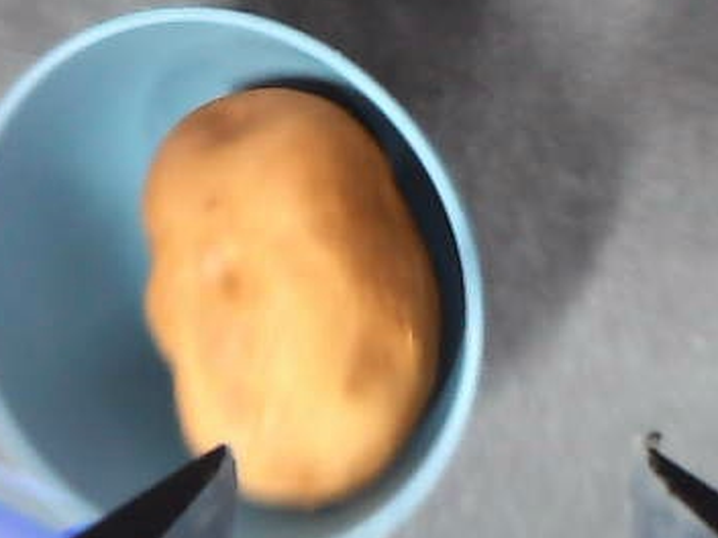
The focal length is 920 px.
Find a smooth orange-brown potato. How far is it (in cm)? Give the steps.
Pixel: (294, 284)
Opposite edges: (227, 96), (352, 492)
Size in pixels = sqrt((352 - 227)**2 + (492 - 96)**2) = 415 px
Physical size ~ 9.4 cm
Distance from the camera = focal length * physical size / size in pixels = 920 * 9.4 / 415 = 20.8 cm
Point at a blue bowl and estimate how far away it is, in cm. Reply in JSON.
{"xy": [68, 375], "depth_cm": 22.8}
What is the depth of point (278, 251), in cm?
19.0
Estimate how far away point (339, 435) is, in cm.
19.7
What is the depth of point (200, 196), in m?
0.196
